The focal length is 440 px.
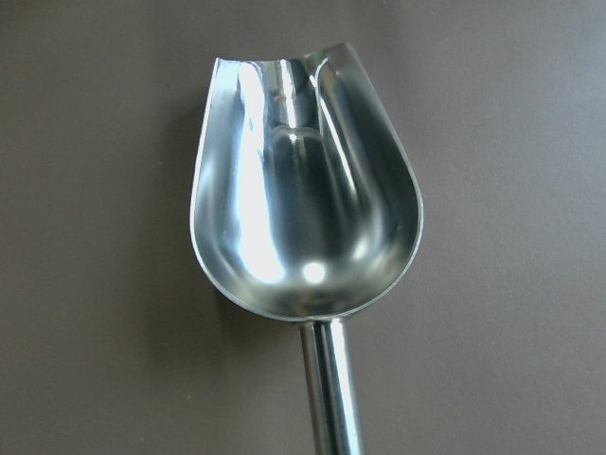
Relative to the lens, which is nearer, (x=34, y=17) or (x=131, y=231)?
(x=131, y=231)

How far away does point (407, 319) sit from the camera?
0.692 feet

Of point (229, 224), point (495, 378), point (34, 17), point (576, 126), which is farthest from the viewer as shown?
point (34, 17)

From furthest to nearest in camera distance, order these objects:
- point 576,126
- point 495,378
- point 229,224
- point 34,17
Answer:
point 34,17
point 576,126
point 495,378
point 229,224

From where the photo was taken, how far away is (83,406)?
0.679ft

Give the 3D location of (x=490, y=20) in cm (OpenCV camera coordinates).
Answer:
(10.3, -11.4, 24.2)

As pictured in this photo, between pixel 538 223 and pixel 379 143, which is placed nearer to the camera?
pixel 379 143

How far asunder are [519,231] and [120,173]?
20.6 cm

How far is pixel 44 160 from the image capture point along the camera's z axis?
23.2 cm

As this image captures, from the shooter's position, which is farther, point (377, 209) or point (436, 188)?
point (436, 188)

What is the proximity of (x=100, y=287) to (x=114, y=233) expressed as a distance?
28 mm

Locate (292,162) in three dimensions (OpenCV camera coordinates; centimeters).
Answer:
(-0.6, -2.9, 20.2)

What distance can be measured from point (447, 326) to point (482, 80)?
13.2cm

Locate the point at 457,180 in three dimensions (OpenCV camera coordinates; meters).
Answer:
(0.079, -0.023, 0.224)

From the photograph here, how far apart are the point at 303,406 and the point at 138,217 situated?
4.88 inches

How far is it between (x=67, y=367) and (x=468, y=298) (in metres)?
0.196

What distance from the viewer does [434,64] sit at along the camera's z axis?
237 mm

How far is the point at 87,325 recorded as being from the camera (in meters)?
0.214

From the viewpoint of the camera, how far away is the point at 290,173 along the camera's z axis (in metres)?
0.200

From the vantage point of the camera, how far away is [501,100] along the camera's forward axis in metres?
0.232

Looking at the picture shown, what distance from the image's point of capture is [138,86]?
23.9cm

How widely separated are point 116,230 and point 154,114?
0.066 m

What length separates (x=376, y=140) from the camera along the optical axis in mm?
193
